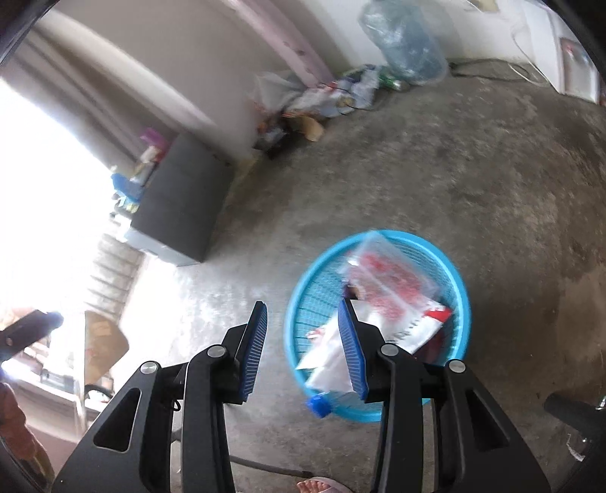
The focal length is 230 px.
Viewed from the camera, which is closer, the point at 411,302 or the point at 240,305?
the point at 411,302

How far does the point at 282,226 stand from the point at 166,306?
2.872 ft

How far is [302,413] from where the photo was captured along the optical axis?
1.519 ft

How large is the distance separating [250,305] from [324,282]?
431 mm

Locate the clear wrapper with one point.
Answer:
(386,283)

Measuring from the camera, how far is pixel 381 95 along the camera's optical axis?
2.540 feet

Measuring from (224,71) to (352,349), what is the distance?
52.29 inches

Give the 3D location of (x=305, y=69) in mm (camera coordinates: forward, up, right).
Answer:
(896, 887, 24)

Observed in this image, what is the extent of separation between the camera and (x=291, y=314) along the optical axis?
340 millimetres

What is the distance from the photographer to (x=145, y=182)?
878 millimetres

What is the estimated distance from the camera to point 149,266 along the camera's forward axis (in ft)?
5.45

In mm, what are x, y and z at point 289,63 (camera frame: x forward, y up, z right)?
(893, 934, -56)

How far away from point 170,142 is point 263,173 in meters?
0.55

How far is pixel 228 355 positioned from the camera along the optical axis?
77 millimetres

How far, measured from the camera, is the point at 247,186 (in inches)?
42.42

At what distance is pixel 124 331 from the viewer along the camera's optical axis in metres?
1.59

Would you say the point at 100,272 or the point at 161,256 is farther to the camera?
the point at 100,272

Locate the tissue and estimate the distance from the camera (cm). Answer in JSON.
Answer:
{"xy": [326, 360], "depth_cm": 24.2}
